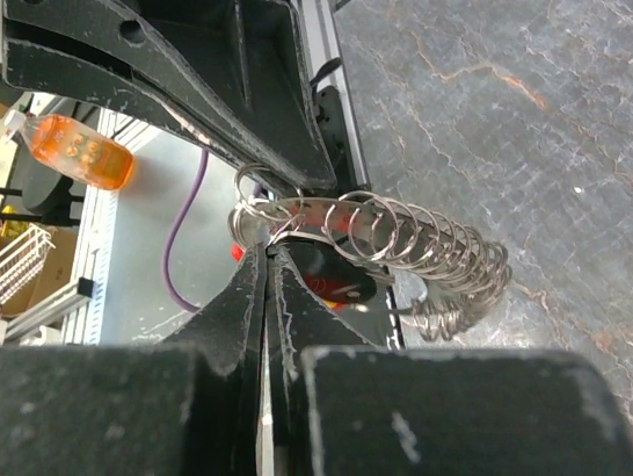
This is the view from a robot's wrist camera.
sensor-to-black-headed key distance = 16.8 cm
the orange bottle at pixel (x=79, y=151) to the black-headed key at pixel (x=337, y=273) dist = 71.1 cm
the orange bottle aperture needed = 8.6 cm
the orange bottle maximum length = 19.1 cm
